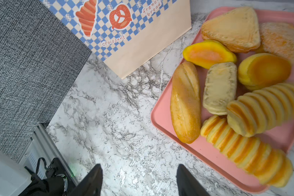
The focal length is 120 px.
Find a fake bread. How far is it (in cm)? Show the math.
Pixel: (184, 101)
Edge pixels: (185, 62), (185, 143)
Span in pixels = 143 - 62 = 81 px
Physical span ~ 19.4 cm
Distance = focal length * physical span / span in pixels = 120 * 19.4 / 81 = 28.7 cm
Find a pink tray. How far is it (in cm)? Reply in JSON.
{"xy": [205, 153], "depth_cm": 27.8}
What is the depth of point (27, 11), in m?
0.408
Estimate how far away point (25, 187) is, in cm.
29.5
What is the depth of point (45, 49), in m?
0.485
